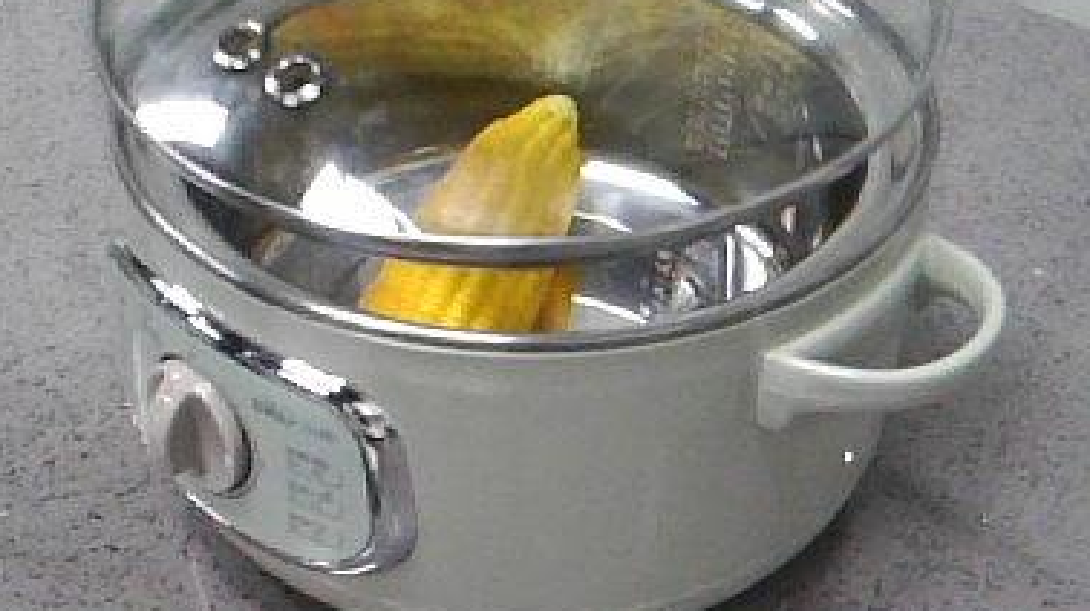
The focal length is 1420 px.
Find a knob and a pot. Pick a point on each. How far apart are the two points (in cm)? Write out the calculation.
Knob: pixel (194, 439), depth: about 38.3 cm
Pot: pixel (739, 15), depth: about 47.1 cm
Difference in the image plane: about 21.6 cm
Depth difference = 47.1 - 38.3 = 8.8 cm
Distance = sqrt(difference in the image plane^2 + depth difference^2) = sqrt(21.6^2 + 8.8^2) = 23.3 cm
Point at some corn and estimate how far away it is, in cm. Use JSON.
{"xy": [508, 183], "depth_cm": 45.6}
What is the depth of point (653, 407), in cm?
35.0
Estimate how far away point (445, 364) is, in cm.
33.7
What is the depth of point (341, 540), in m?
0.378
